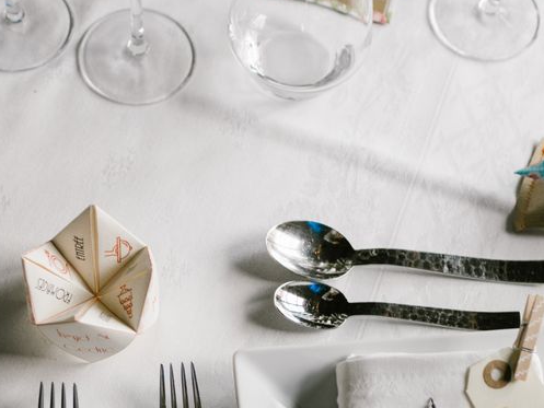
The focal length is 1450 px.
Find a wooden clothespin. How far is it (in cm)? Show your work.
Location: (528, 336)
Edges: (517, 380), (537, 295)
Span in the image = √((537 - 517)² + (380 - 295)²) = 87 px
True span ≈ 4.8 cm
Distance = focal length × true span / span in the image = 1450 × 4.8 / 87 = 80.0 cm
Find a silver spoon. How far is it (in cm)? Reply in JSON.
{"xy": [342, 257], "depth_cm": 87.4}
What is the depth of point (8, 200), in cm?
89.0
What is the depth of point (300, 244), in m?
0.88
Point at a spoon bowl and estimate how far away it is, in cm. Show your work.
Location: (310, 249)
Edges: (267, 236), (354, 263)
Span in the image = √((354 - 267)² + (263 - 236)²) = 91 px
True span ≈ 5.4 cm
Distance = focal length × true span / span in the image = 1450 × 5.4 / 91 = 86.0 cm
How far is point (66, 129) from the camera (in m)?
0.92
